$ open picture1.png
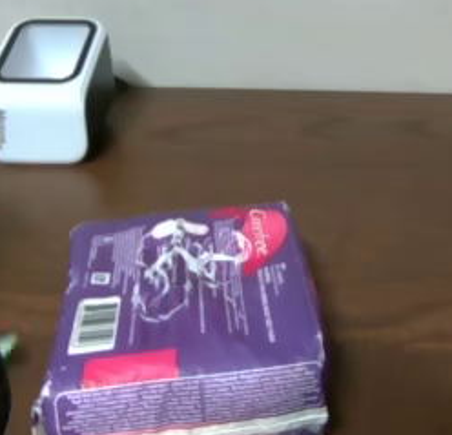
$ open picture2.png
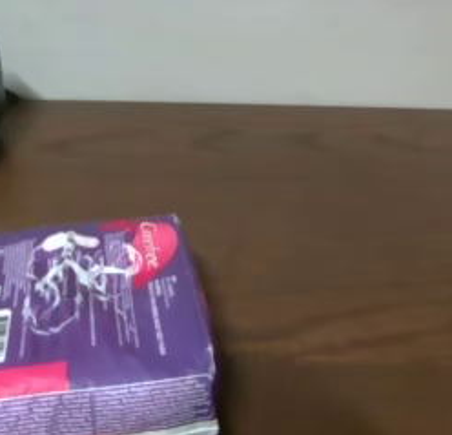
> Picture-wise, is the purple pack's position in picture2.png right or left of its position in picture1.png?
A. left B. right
A
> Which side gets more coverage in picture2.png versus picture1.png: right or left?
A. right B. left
A
